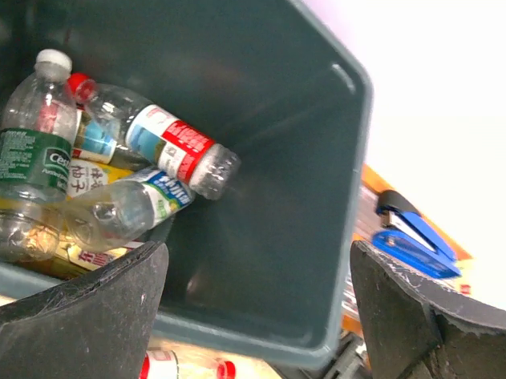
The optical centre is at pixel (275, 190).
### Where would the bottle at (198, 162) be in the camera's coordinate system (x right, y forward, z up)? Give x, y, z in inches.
(-3.3, 15.0, 1.2)

